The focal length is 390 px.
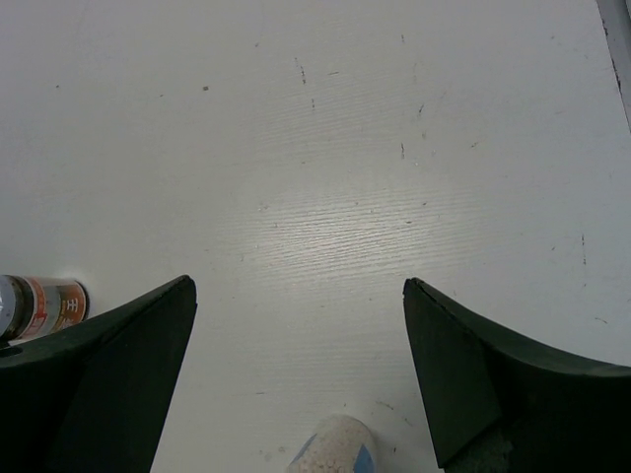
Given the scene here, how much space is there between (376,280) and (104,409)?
285mm

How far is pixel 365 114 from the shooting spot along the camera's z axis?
378 mm

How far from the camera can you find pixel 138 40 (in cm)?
45.7

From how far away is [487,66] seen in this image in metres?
0.36

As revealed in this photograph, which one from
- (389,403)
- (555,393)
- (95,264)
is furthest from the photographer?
(95,264)

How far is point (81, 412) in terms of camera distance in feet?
0.25

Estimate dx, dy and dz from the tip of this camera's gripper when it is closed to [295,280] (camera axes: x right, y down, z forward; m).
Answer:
(-0.013, 0.020, 0.219)

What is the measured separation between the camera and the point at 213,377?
0.37m

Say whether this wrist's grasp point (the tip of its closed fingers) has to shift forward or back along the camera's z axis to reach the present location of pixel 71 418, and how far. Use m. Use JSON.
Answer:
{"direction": "back", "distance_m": 0.076}

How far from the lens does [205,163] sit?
41.0cm

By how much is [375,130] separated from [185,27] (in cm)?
26.2

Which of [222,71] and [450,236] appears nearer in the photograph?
[450,236]

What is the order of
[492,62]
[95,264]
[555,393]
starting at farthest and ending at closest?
[95,264], [492,62], [555,393]

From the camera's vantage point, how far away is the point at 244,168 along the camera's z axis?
15.71 inches

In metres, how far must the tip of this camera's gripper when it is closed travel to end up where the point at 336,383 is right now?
0.23

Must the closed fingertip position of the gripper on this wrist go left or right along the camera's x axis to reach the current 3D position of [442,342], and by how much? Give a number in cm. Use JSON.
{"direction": "right", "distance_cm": 4.1}

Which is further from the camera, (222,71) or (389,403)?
(222,71)

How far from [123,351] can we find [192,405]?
1.040 ft

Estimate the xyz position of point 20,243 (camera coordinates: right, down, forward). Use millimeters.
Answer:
(-350, 2, 452)

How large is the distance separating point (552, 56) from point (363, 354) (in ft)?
1.05

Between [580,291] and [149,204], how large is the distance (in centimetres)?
41.9

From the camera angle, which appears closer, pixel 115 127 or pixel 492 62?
pixel 492 62

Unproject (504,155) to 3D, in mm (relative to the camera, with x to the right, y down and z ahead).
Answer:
(168, -78, 342)

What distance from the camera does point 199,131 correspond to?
41.8cm

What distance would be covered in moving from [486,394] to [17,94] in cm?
62.6

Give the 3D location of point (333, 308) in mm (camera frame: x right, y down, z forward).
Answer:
(16, 61, 356)

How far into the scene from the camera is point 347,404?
340mm
